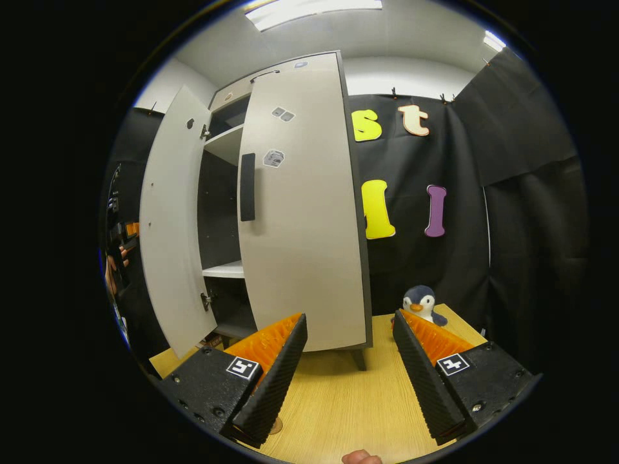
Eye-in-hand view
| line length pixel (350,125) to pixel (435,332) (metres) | 0.420 |
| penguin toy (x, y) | (420,303) |
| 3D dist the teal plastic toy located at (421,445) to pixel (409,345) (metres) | not in the image |
